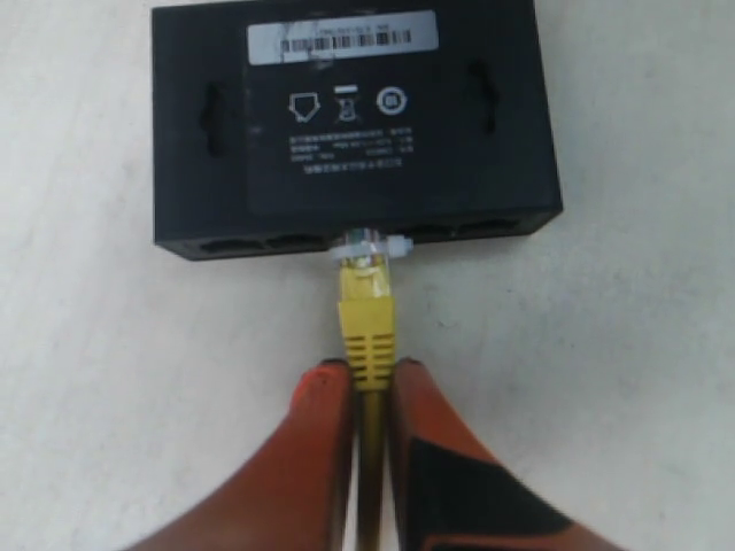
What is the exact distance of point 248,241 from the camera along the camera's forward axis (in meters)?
0.116

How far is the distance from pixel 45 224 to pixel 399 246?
0.086 m

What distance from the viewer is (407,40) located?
11.6 cm

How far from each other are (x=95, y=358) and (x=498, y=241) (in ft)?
0.320

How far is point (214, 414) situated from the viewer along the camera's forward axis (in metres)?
0.128

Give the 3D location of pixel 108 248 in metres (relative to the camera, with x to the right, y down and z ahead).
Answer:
(-0.061, 0.000, 0.135)

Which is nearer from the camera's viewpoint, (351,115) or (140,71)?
(351,115)

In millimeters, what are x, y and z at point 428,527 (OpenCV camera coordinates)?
(8, 34, 69)

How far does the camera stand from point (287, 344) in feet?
0.429

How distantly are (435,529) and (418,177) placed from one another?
0.215 feet

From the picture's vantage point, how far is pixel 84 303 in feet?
0.437

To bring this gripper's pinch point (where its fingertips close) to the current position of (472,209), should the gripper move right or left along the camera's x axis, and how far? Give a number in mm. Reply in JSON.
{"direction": "right", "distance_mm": 19}

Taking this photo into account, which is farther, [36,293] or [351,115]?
[36,293]

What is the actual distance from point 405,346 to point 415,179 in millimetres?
41

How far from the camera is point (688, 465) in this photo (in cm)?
12.5

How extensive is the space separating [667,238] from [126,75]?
13.8 centimetres

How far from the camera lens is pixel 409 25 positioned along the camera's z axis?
0.382ft

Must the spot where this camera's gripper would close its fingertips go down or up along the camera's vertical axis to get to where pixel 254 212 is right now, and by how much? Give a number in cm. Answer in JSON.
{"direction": "up", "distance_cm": 3.9}

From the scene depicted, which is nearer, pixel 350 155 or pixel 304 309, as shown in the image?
pixel 350 155

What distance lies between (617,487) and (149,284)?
115 millimetres

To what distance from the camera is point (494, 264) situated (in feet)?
0.438

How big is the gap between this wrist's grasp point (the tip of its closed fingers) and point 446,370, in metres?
0.020

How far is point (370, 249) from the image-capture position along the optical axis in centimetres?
11.3

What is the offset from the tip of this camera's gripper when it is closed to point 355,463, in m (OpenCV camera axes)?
(-0.004, 0.013, -0.001)

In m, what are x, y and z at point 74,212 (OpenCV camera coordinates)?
(-0.070, -0.009, 0.137)
